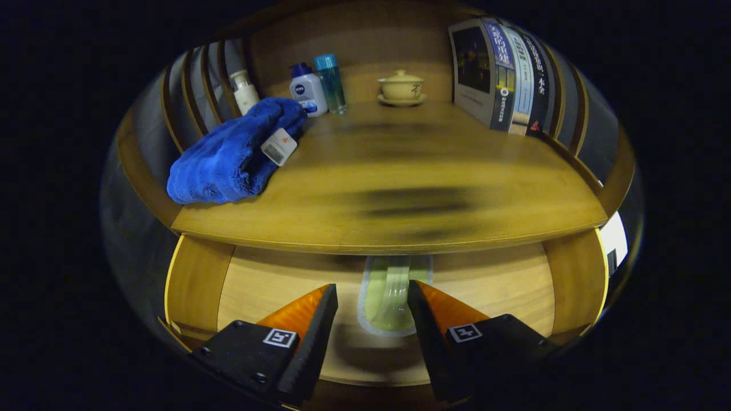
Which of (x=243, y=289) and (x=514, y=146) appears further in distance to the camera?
(x=243, y=289)

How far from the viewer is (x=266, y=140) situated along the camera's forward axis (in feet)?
0.53

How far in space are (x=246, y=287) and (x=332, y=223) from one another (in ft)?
0.70

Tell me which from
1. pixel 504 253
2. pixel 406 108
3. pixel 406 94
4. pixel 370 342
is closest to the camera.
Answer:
pixel 370 342

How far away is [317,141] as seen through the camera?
0.21m

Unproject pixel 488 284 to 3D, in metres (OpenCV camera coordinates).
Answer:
(0.140, 0.097, 0.173)

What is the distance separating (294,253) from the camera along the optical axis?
0.794 feet

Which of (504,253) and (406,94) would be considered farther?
(406,94)

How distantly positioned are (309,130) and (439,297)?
0.29 metres

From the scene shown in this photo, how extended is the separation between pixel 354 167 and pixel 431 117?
178 mm

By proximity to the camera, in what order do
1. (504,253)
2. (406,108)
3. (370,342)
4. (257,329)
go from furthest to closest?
(406,108), (504,253), (370,342), (257,329)

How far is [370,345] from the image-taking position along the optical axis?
150 millimetres

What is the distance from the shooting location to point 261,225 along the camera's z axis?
0.13m

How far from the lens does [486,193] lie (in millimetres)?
119

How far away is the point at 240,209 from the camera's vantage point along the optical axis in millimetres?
144

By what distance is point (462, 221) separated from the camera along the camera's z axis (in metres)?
0.11

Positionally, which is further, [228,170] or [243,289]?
[243,289]

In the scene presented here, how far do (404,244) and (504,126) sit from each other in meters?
0.25

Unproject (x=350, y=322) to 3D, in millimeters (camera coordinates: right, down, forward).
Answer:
(-21, 137, 171)

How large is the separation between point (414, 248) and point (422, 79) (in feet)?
1.03

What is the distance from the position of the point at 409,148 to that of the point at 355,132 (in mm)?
86

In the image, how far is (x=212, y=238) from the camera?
0.13 meters

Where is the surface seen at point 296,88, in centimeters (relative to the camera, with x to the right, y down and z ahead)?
(-13.3, -25.8, 24.2)
